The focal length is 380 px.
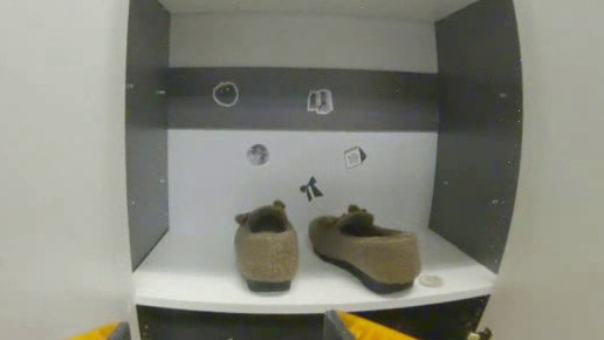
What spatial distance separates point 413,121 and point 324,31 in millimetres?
246

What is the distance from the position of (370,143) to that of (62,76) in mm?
526

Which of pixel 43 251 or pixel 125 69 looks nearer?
pixel 43 251

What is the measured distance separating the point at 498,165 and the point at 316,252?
32.4 centimetres

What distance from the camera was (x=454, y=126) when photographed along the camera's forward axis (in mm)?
639

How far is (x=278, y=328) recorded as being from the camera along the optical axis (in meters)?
0.55

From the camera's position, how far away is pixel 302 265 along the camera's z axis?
1.825ft

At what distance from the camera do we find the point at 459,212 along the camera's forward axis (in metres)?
0.62

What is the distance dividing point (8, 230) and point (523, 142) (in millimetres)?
565

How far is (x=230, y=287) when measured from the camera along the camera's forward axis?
1.571ft

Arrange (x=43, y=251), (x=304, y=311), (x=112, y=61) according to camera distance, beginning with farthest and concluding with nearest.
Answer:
(x=304, y=311) > (x=112, y=61) > (x=43, y=251)

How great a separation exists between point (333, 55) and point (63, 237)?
0.54 meters

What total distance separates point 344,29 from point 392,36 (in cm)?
9.5

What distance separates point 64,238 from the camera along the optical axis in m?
0.26

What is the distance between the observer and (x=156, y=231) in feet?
1.89

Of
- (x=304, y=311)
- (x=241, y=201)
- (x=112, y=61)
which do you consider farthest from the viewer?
(x=241, y=201)

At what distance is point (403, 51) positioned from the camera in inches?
25.67

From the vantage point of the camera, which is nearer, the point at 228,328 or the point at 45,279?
the point at 45,279

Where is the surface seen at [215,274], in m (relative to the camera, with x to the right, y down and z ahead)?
(-0.117, 0.174, 0.510)

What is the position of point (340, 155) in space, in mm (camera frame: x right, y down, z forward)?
(68, -28, 655)

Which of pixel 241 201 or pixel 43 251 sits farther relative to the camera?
pixel 241 201

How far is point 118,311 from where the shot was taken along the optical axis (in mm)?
362

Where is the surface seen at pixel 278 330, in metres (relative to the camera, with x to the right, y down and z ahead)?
(-0.025, 0.288, 0.545)
